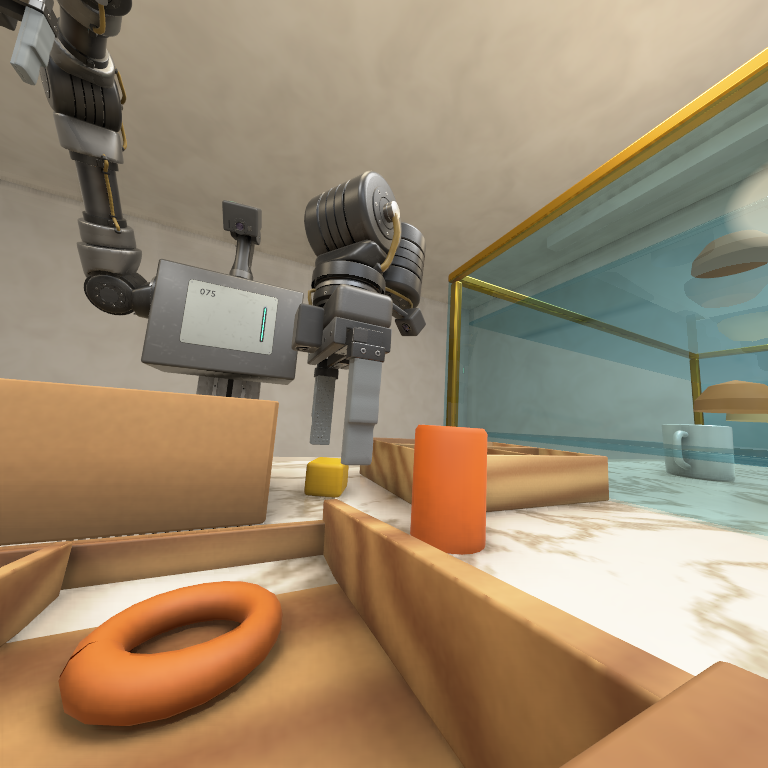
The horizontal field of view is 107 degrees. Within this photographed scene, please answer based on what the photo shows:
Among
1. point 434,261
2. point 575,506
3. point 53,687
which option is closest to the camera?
point 53,687

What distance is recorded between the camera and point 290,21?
1570 millimetres

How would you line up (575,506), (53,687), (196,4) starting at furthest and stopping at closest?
(196,4), (575,506), (53,687)

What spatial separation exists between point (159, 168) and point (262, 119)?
127.3 centimetres

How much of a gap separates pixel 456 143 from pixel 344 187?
8.733 feet

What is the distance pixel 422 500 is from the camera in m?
0.16

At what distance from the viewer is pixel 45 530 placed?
0.13 meters

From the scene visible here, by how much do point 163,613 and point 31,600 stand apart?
1.69 inches

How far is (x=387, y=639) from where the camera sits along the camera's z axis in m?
0.07

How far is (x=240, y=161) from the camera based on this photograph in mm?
2471

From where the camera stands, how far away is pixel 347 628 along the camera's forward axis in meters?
0.08

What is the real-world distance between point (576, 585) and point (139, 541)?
0.608 ft

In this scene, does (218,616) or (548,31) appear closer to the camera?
(218,616)

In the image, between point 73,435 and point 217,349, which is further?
point 217,349

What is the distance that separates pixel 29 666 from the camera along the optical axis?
0.224 ft

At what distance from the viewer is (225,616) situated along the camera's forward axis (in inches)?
3.37

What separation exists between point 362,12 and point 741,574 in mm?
2539

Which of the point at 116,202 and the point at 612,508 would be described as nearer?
the point at 612,508

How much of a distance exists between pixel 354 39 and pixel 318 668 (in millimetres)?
2599

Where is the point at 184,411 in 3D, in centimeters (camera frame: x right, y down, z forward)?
(-11.2, 1.5, 15.7)

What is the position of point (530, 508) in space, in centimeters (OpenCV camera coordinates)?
(12.7, 10.8, 24.2)

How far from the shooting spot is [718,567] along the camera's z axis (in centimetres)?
15.2

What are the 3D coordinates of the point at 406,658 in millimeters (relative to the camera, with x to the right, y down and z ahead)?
(5, 63, 64)
